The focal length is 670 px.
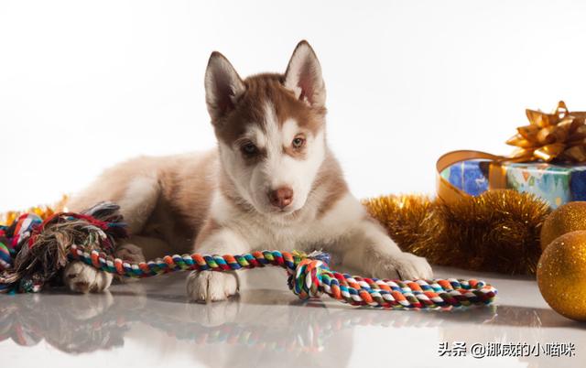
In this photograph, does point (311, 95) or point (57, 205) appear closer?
point (311, 95)

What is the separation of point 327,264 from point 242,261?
0.46m

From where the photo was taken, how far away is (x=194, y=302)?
2.31 metres

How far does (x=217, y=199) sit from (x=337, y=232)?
1.81 feet

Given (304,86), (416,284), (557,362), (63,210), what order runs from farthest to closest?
(63,210), (304,86), (416,284), (557,362)

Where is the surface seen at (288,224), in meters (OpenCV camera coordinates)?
(-0.02, 0.17, 2.72)

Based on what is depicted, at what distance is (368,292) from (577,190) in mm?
1218

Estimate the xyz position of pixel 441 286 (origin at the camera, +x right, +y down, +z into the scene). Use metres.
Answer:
(0.49, 0.34, 2.19)

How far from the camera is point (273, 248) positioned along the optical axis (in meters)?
2.74

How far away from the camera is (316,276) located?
2234mm

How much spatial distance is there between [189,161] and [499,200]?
161 centimetres

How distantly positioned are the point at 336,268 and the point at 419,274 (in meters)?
0.53

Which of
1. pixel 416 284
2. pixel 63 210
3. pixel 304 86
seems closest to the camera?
pixel 416 284

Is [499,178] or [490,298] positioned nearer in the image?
[490,298]

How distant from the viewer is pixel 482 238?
2.75 meters

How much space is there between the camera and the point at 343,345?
1900 millimetres

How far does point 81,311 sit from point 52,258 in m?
0.30

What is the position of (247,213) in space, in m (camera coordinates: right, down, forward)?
(-0.19, 0.12, 2.75)

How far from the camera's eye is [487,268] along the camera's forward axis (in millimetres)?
2795

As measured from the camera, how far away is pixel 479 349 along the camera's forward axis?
1840mm

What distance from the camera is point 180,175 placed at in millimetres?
3377

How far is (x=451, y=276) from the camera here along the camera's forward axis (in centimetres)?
269

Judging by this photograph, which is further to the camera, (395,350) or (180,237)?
(180,237)
